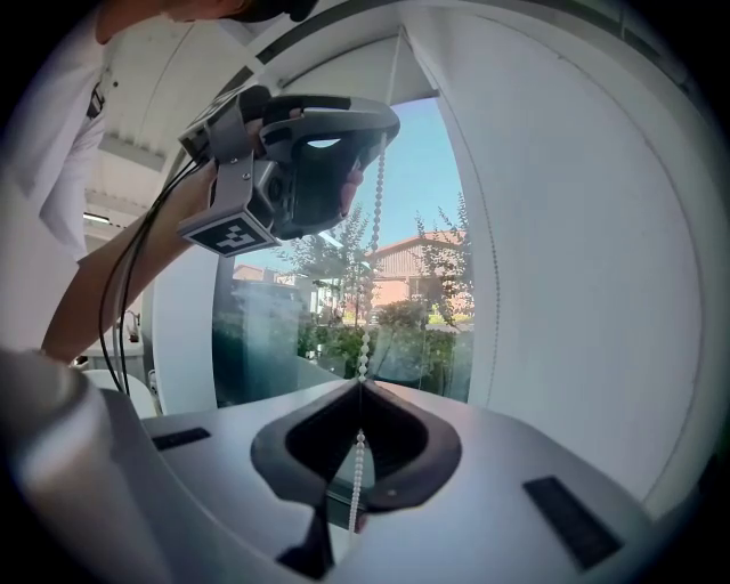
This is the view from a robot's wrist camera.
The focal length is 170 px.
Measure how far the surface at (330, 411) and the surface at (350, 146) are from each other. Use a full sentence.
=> Going straight from the surface at (330, 411) to the surface at (350, 146) covers 19.8 centimetres.
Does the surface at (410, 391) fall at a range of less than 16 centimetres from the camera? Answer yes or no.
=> yes
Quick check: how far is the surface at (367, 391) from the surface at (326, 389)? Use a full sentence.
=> The real-world distance between the surface at (367, 391) and the surface at (326, 389) is approximately 2.4 centimetres.
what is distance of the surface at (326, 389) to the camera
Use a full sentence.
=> Judging by eye, the surface at (326, 389) is 9.1 centimetres from the camera.
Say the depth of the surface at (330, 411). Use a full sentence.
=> From the lens, the surface at (330, 411) is about 7.2 centimetres away.
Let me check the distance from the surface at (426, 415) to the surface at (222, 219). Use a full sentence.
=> A string stretched from the surface at (426, 415) to the surface at (222, 219) would measure 16.2 centimetres.
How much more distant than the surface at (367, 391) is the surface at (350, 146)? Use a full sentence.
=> The surface at (350, 146) is more remote from the camera than the surface at (367, 391) by 3.3 centimetres.
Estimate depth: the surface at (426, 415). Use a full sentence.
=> Measured from the camera, the surface at (426, 415) is 6.4 centimetres away.
